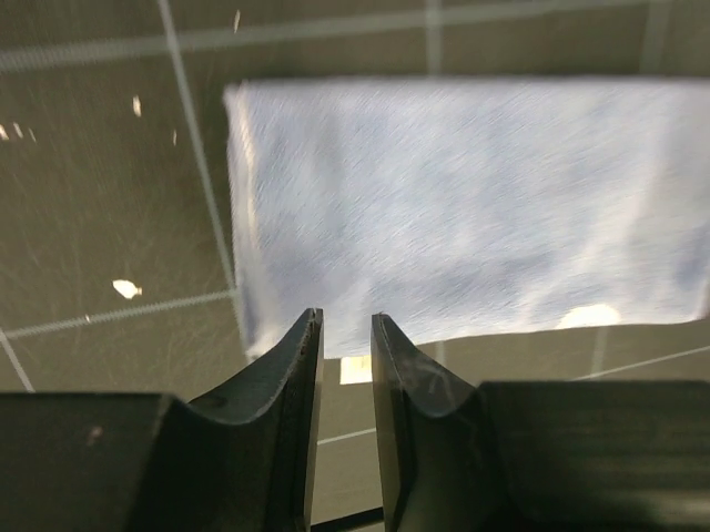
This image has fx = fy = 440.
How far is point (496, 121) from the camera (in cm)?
19.1
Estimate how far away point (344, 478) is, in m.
0.28
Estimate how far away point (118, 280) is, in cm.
19.5
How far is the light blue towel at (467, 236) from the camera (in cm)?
20.5
